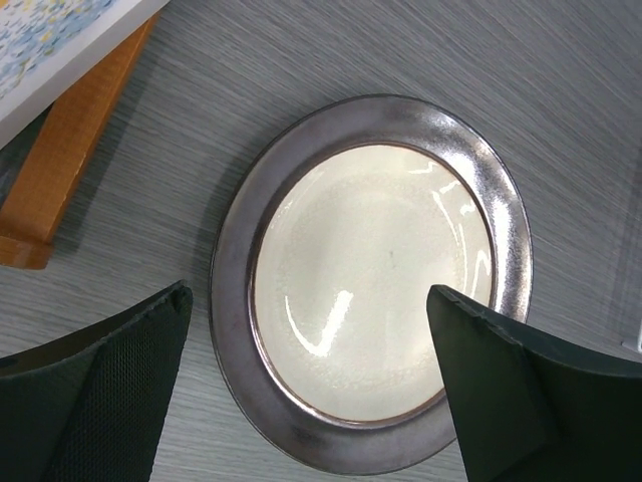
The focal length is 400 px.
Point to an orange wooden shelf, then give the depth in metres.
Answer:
[69,131], 0.167 metres

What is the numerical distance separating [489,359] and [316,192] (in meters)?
0.14

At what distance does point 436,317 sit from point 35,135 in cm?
19.3

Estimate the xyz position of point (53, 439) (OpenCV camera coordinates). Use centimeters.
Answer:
(-4.8, 3.5, 7.0)

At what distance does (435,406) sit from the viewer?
25.7cm

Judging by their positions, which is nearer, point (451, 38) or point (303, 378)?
point (303, 378)

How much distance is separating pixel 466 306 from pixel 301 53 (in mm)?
183

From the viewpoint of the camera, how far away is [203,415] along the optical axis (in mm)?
219

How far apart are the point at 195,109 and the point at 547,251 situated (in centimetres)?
29.1

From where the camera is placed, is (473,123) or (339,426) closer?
(339,426)

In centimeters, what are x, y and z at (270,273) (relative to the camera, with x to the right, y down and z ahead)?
(-2.8, 1.7, 21.5)

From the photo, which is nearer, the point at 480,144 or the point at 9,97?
the point at 9,97

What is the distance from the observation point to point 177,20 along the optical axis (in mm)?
204

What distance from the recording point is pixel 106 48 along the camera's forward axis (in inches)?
6.52

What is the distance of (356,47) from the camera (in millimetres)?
247

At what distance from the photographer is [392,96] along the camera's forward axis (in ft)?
0.76

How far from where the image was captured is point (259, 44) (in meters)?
0.22

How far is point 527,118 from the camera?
1.018ft
